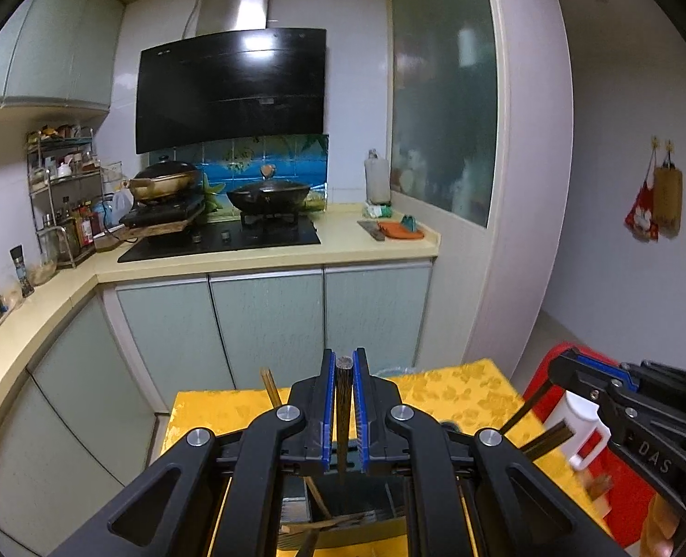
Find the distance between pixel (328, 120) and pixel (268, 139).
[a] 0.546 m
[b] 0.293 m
[b] 0.293 m
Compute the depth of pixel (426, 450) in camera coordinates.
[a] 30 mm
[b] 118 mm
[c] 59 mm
[c] 59 mm
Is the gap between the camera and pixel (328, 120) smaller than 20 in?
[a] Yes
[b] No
[b] No
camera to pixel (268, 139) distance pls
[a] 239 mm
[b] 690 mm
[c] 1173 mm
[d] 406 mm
[c] 1173 mm
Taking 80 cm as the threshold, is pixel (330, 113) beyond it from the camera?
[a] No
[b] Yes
[b] Yes
